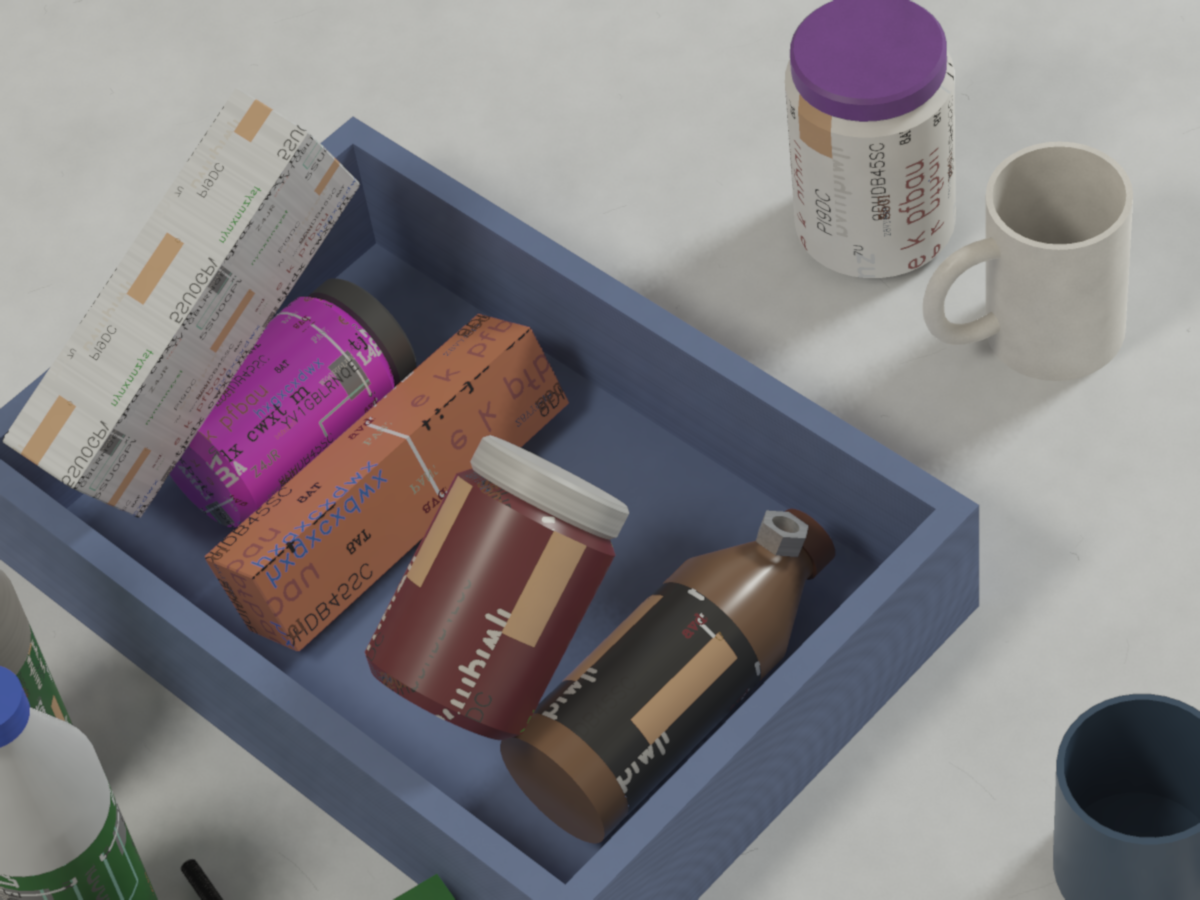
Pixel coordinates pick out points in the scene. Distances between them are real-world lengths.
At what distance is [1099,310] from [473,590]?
348 millimetres

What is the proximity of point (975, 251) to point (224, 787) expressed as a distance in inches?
16.17

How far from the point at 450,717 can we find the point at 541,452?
0.227 meters

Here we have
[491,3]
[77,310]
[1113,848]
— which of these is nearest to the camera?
[1113,848]

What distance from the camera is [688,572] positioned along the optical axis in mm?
1322

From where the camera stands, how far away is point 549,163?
1.558 meters

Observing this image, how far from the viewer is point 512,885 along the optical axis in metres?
1.219

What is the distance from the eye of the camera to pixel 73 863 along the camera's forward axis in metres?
1.197

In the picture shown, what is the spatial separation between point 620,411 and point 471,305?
0.102 meters

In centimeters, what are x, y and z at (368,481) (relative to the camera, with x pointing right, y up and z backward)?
(-10.3, -1.4, -137.1)

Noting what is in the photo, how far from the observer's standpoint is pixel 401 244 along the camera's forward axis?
1.512 metres

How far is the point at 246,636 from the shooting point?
139.3 centimetres

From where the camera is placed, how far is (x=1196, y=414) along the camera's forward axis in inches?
55.93

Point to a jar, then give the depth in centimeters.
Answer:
(871, 136), 140.5 centimeters

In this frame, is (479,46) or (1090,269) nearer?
(1090,269)

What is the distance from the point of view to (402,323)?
1.498 m

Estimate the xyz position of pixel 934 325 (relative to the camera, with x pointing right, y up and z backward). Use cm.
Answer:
(15.3, 5.7, -141.1)

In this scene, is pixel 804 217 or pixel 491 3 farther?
pixel 491 3
